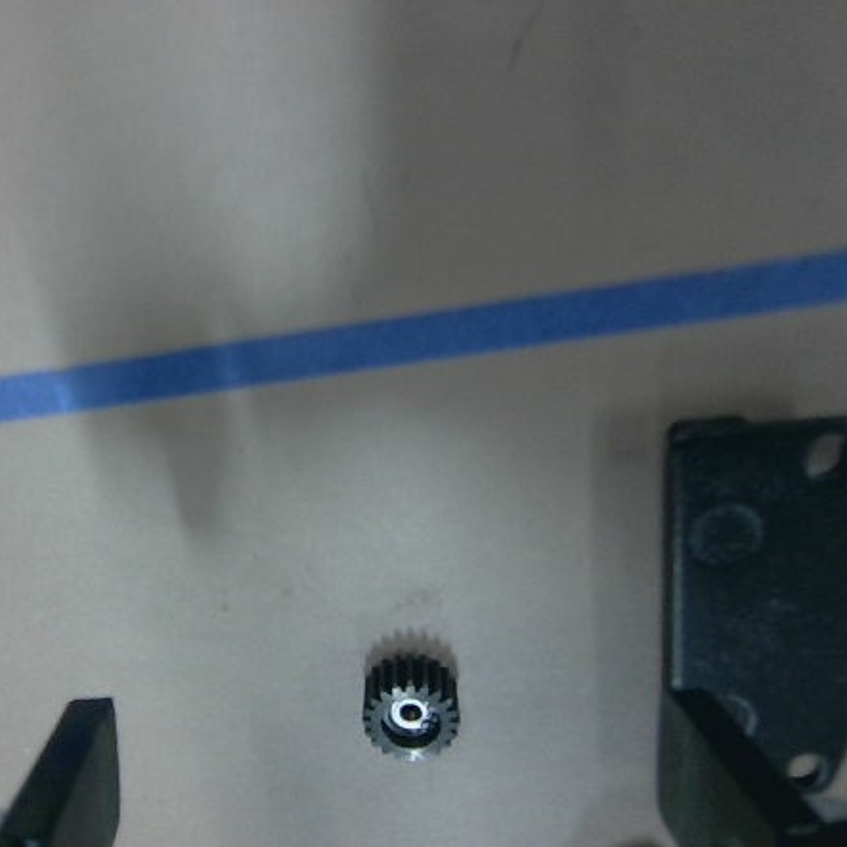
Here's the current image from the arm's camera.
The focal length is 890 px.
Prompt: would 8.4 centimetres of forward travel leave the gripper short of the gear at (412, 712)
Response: No.

